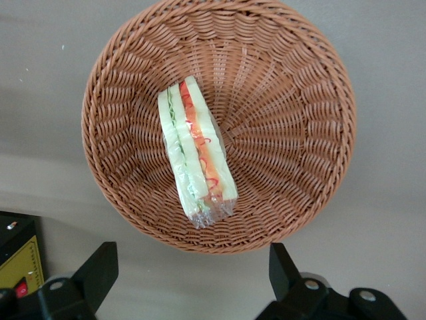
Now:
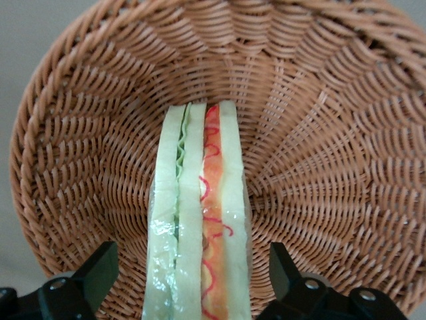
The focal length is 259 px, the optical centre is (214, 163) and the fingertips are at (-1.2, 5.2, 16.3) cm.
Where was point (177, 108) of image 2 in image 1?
[162, 92]
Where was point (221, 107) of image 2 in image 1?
[186, 81]
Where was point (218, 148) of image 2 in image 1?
[191, 103]
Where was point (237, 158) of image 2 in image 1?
[202, 103]
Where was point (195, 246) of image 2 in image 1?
[193, 153]
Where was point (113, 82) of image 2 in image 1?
[123, 93]
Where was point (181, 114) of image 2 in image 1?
[166, 94]
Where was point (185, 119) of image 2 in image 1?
[169, 96]
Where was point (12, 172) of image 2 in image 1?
[85, 141]
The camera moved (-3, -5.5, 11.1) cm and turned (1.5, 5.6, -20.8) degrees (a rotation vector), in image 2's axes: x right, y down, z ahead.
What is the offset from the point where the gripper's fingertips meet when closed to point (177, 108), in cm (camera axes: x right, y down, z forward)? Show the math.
In image 1: (162, 92)
Lens distortion: small
With the camera's turn undone = (162, 92) rotated by (-1.5, -5.6, 20.8) degrees = (164, 79)
Parallax in y = 79 - 108 = -29 px
Pixels from centre = 79 - 163 = -84 px
Depth = (focal length * move down - pixels from centre * move ahead) / parallax = (259 * (-5.5) - (-84) * 11.1) / (-29) = (-1424.5 - (-932.4)) / (-29) = -492.1 / (-29) = 17.0 cm
Right of the camera = (x - centre x) * depth / focal length = (177 - 214) * 17.0 / 259 = -2.4 cm
Down from the camera = (y - centre y) * depth / focal length = (108 - 163) * 17.0 / 259 = -3.6 cm
Offset = (right, down, depth) - fingertips = (-2.4, -3.6, 17.0) - (-1.2, 5.2, 16.3) = (-1.2, -8.8, 0.7) cm
Between the fingers? no
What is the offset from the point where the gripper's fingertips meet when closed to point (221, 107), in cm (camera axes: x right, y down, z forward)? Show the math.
In image 1: (186, 81)
Lens distortion: small
With the camera's turn undone = (186, 81) rotated by (-1.5, -5.6, 20.8) degrees = (191, 78)
Parallax in x = 191 - 221 = -30 px
Pixels from centre = 191 - 214 = -23 px
Depth = (focal length * move right - pixels from centre * move ahead) / parallax = (259 * (-3) - (-23) * 11.1) / (-30) = (-777 - (-255.3)) / (-30) = -521.7 / (-30) = 17.4 cm
Right of the camera = (x - centre x) * depth / focal length = (221 - 214) * 17.4 / 259 = 0.5 cm
Down from the camera = (y - centre y) * depth / focal length = (107 - 163) * 17.4 / 259 = -3.8 cm
Offset = (right, down, depth) - fingertips = (0.5, -3.8, 17.4) - (-1.2, 5.2, 16.3) = (1.7, -9.0, 1.1) cm
Between the fingers? no
